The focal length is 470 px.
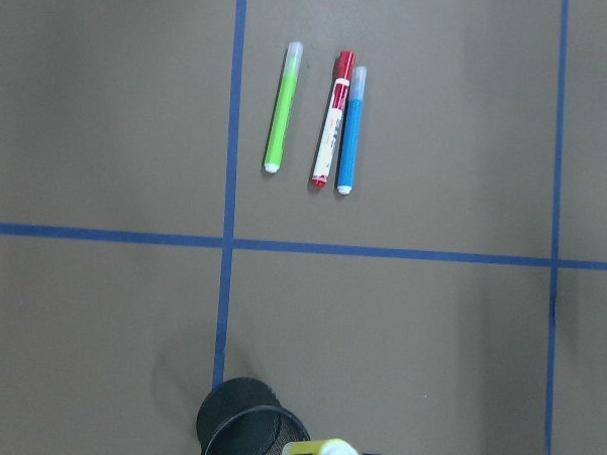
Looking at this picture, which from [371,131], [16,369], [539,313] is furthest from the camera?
[539,313]

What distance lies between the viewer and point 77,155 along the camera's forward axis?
0.427 m

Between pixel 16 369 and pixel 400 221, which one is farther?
pixel 400 221

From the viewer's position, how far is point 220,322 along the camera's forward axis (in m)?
0.455

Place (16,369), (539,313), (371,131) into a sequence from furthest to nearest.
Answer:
(539,313), (371,131), (16,369)

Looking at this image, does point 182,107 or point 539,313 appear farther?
point 539,313

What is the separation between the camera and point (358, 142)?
1.654 ft

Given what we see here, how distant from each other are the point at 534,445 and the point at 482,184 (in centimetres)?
31.4

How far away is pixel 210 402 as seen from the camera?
43.1 cm

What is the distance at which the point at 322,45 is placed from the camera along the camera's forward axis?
19.65 inches

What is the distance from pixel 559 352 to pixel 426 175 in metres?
0.273

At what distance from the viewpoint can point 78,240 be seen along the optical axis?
16.67 inches

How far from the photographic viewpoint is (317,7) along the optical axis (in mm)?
499

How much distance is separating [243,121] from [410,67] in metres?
0.202

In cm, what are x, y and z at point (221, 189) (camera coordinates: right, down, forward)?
(-8.0, -3.8, 46.2)

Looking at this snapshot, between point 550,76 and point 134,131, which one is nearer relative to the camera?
point 134,131

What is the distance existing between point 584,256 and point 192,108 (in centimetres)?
49.8

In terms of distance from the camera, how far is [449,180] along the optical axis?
0.533 m

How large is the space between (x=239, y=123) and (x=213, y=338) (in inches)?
8.41

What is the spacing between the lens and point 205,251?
1.490 feet

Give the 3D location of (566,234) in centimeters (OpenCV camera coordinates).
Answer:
(32.3, 0.9, 57.5)

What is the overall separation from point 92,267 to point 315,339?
0.225 meters

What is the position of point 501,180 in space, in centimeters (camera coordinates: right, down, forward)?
(23.3, -5.6, 55.3)
